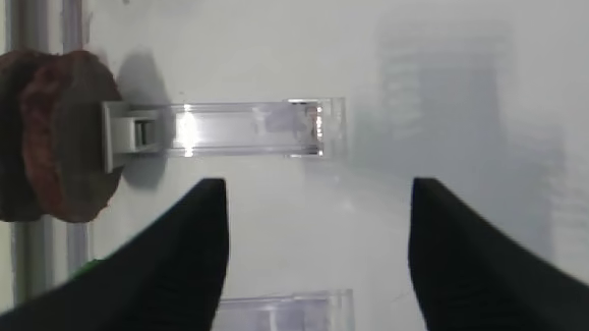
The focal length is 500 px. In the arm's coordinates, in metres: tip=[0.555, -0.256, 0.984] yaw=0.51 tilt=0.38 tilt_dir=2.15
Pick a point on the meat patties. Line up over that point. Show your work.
Meat patties: pixel (53, 146)
Where the gripper would land: (325, 145)
Error right in the image: about -0.123 m
Error up in the image: about 0.007 m
Image right, in the arm's axes = (cos(yaw), sin(yaw)) = (cos(0.51), sin(0.51)) = (0.873, 0.488)
Image up, in the arm's axes = (-sin(yaw), cos(yaw)) = (-0.488, 0.873)
Move = error right * image right + error up * image up = -0.123 * (0.873, 0.488) + 0.007 * (-0.488, 0.873) = (-0.111, -0.054) m
Target = tip + move = (0.555, -0.256) + (-0.111, -0.054) = (0.444, -0.310) m
Distance to move = sqrt((-0.111)^2 + (-0.054)^2) = 0.123 m
Lined up before moving (within 0.02 m)? 0.123 >= 0.02, so no
